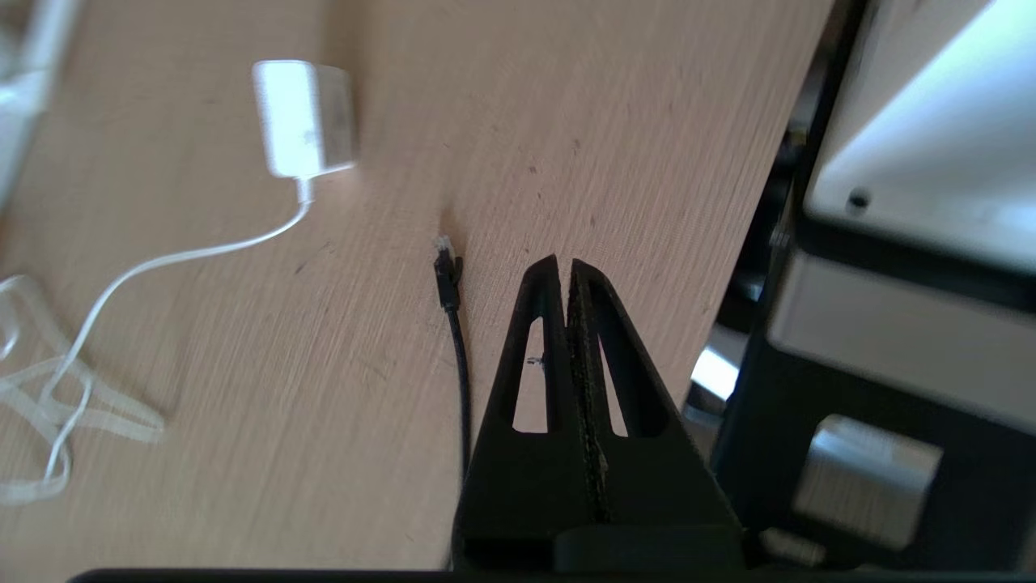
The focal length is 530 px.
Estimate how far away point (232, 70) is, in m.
0.34
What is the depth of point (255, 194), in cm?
33.1
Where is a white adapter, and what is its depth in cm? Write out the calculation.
Pixel: (303, 95)
Edges: (299, 61), (312, 177)
Span in the image = √((312 - 299)² + (177 - 61)²) = 117 px
Actual span ≈ 5.8 cm
Distance = focal length · actual span / span in the image = 530 · 5.8 / 117 = 26.3 cm
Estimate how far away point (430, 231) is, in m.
0.32
